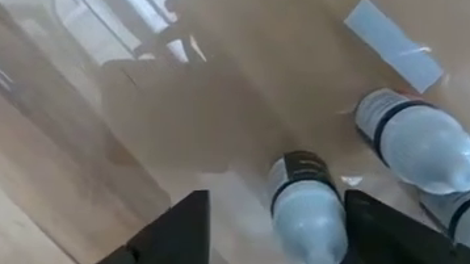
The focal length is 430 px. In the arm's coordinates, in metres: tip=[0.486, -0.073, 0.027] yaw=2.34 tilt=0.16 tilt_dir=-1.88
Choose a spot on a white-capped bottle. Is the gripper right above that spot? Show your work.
White-capped bottle: pixel (309, 222)
Where the gripper would land: (281, 206)
Gap right in the picture ≈ 0.006 m
Gap up in the picture ≈ 0.002 m
Picture right, in the arm's axes = (cos(yaw), sin(yaw)) = (cos(2.34), sin(2.34)) = (-0.696, 0.718)
Picture up, in the arm's axes = (-sin(yaw), cos(yaw)) = (-0.718, -0.696)
Move = gap right * picture right + gap up * picture up = 0.006 * (-0.696, 0.718) + 0.002 * (-0.718, -0.696) = (-0.006, 0.003) m
Target = tip + move = (0.486, -0.073) + (-0.006, 0.003) = (0.480, -0.070) m
Length of the move = sqrt((-0.006)^2 + 0.003^2) = 0.007 m
Lined up (within 0.02 m)? 0.007 < 0.02, so yes
